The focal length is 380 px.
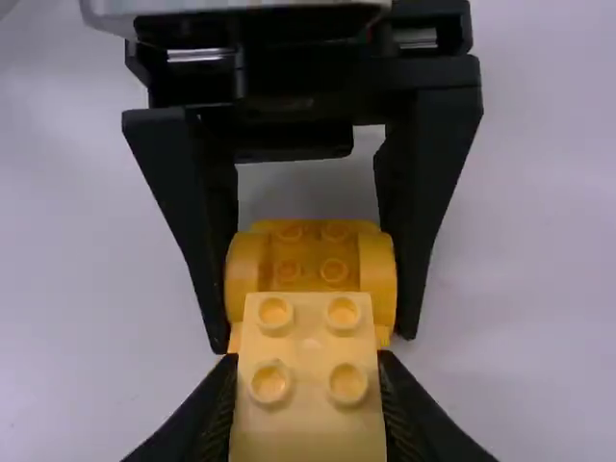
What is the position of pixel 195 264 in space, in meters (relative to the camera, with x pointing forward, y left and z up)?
(0.117, 0.035, -0.009)

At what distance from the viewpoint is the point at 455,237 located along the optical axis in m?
0.162

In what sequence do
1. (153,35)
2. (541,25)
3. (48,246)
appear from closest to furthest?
(153,35) → (48,246) → (541,25)

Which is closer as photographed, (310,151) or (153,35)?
(153,35)

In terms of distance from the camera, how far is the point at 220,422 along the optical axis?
0.230 feet

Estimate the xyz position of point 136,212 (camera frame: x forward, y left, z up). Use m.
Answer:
(0.183, 0.084, 0.011)

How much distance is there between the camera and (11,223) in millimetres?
185

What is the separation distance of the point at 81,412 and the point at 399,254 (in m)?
0.124

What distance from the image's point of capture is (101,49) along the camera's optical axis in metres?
0.277

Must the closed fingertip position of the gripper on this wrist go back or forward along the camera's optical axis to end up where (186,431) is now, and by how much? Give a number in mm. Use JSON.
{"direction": "back", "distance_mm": 36}

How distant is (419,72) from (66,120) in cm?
22.2

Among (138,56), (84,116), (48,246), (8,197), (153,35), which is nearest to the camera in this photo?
(153,35)

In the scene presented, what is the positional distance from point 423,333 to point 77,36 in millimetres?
332

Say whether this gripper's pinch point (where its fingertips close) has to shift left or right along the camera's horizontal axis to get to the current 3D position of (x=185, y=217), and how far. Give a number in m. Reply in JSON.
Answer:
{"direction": "left", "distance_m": 0.037}

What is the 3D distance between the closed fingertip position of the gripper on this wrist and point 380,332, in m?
0.029

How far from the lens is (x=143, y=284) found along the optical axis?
0.160 metres

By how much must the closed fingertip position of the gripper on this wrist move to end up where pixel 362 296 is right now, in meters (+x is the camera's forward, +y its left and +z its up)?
(0.003, -0.013, 0.019)

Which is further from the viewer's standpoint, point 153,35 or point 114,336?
point 114,336

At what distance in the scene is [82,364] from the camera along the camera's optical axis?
142mm

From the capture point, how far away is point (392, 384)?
74 mm

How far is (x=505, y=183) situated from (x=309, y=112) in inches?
4.36

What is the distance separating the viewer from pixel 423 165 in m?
0.108

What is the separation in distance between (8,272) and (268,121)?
139mm

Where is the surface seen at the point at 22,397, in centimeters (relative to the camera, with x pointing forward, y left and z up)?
(13.6, 10.4, -5.9)

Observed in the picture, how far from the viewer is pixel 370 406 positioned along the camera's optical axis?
8.1 centimetres

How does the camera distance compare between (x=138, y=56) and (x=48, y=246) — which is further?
(x=48, y=246)

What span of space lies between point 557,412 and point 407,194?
8.6 centimetres
